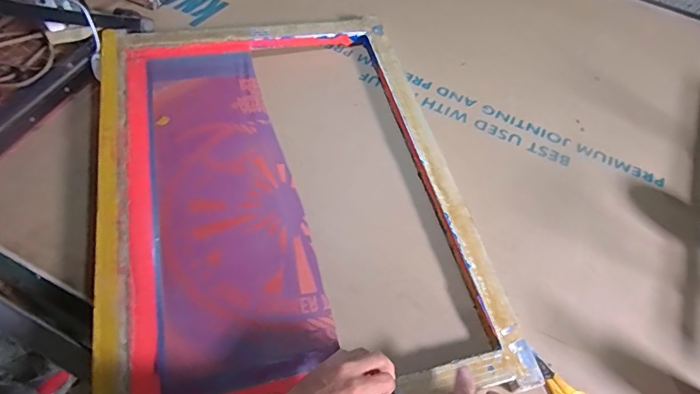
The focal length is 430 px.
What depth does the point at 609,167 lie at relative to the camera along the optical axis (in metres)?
0.785

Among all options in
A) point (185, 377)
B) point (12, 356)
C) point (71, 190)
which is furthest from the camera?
point (12, 356)

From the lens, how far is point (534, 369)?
1.800 ft

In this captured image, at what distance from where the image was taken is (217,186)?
0.660 m

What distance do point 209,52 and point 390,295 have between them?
1.859 feet

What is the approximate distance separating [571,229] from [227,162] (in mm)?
567

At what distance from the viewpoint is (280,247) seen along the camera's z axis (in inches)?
23.97

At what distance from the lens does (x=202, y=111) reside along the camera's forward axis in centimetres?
73.3

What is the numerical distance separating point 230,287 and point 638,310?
0.589 m

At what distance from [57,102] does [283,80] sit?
402 millimetres

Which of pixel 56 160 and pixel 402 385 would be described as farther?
pixel 56 160

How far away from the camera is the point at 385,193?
72.8cm

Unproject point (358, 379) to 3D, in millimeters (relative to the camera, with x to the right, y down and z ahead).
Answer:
(9, 190, 442)

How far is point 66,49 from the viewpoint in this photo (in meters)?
0.833

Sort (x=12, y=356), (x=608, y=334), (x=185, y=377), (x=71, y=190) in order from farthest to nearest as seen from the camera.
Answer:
(x=12, y=356), (x=71, y=190), (x=608, y=334), (x=185, y=377)

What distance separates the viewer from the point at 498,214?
0.705 meters

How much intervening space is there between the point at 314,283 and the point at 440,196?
250 millimetres

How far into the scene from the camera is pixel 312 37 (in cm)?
89.6

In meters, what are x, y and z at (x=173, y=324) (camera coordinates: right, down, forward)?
(-0.223, 0.162, 0.540)

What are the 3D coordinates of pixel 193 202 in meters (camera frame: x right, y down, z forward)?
(-0.231, 0.009, 0.639)

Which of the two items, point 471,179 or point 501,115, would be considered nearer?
point 471,179

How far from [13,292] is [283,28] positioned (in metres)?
0.666
